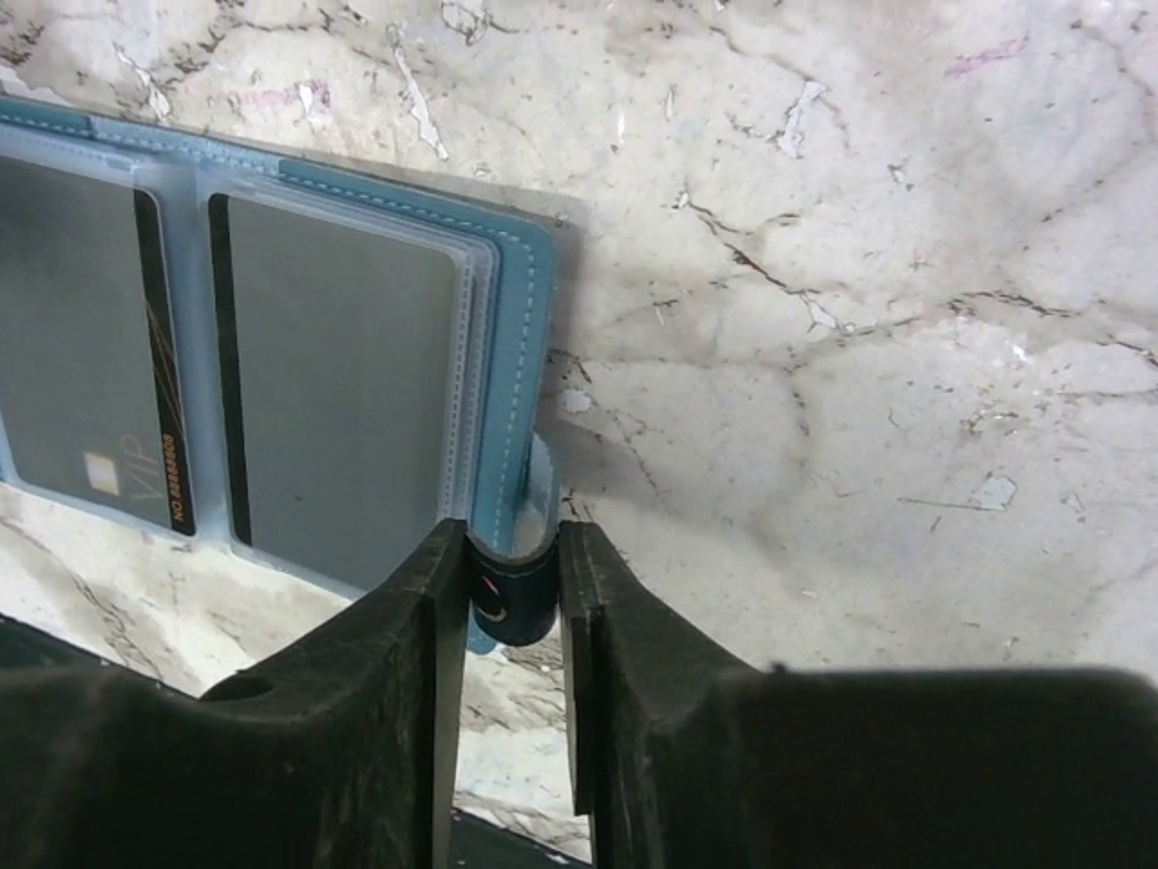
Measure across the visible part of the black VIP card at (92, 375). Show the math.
Physical span: about 8.2 cm
Edges: (43, 167), (125, 510)
Span in pixels = sqrt((125 - 43)^2 + (510 - 167)^2) = 353 px
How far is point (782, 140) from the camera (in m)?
0.129
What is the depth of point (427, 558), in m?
0.118
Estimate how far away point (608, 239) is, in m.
0.144
